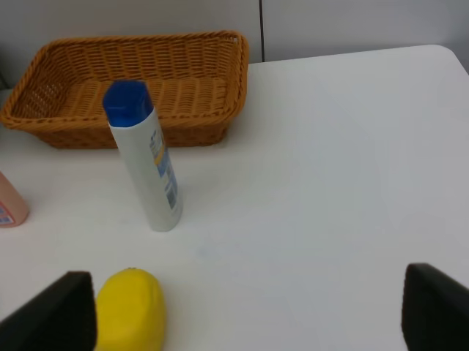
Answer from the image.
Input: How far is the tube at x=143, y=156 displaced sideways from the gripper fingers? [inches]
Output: Left 3.3 inches.
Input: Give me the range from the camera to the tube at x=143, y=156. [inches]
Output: 15.3 inches.
